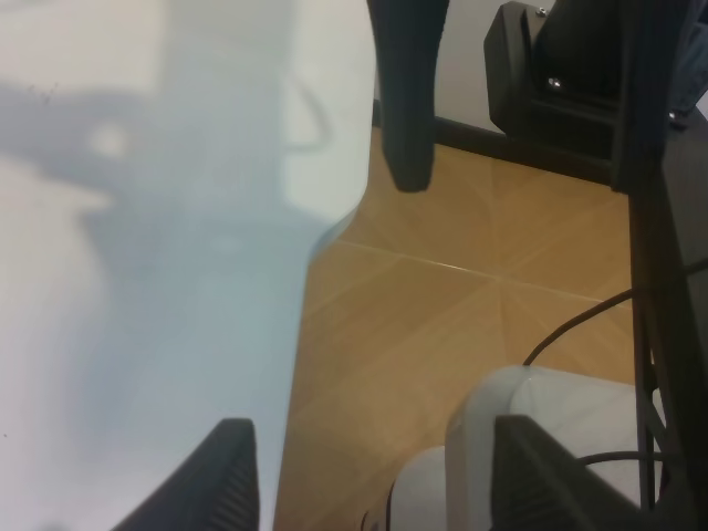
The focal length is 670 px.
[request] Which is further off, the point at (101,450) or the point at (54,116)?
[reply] The point at (54,116), it's more distant.
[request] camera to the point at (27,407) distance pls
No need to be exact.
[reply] Depth: 0.25 metres.
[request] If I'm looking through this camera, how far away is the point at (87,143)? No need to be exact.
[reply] About 0.32 metres.
